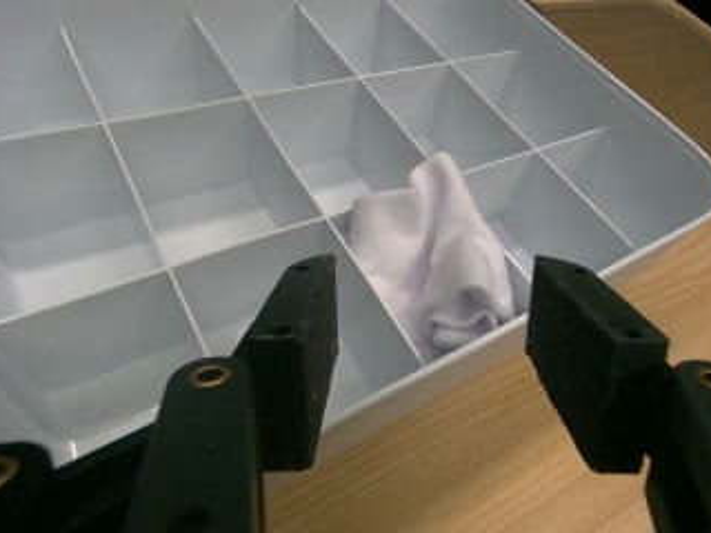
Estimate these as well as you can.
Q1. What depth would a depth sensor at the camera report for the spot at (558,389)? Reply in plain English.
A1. The spot at (558,389) has a depth from the camera of 89 mm.

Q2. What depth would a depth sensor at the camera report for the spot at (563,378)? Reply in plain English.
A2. The spot at (563,378) has a depth from the camera of 86 mm.

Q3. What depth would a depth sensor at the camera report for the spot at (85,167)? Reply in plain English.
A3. The spot at (85,167) has a depth from the camera of 239 mm.

